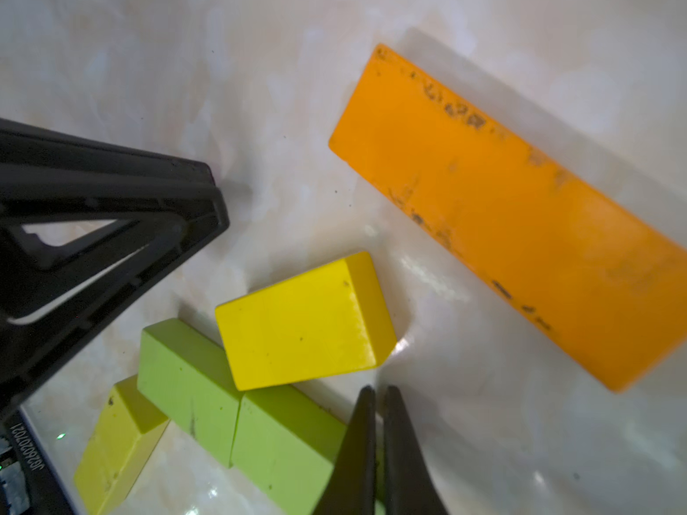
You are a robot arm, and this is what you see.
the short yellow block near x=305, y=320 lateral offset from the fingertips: Left: 0.026 m.
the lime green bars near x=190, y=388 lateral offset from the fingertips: Left: 0.079 m.
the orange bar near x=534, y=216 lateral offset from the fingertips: Right: 0.032 m.
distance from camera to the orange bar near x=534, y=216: 0.064 m.
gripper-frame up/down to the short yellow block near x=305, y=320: Up: 0.027 m.
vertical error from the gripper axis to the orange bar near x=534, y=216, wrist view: Up: 0.064 m.
